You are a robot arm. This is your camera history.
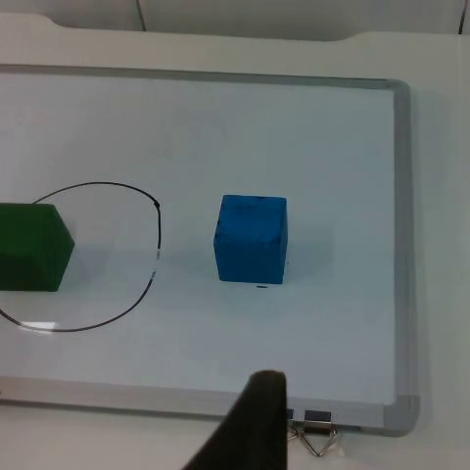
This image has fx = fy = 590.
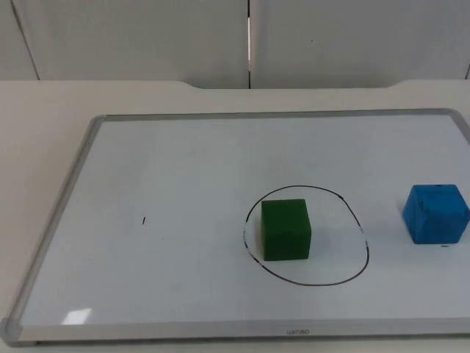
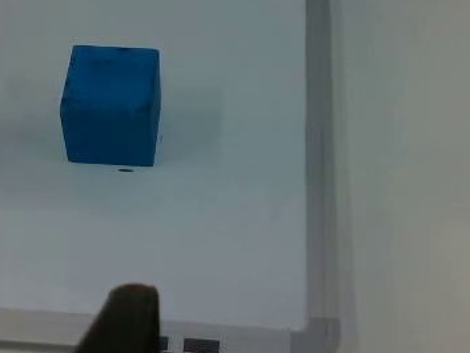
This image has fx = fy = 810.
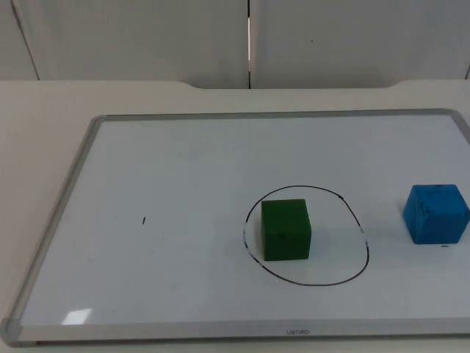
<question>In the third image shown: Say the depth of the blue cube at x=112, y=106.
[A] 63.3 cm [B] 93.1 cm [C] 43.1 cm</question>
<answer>[C]</answer>
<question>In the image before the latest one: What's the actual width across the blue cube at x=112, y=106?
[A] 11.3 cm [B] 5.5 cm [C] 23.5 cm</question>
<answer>[B]</answer>
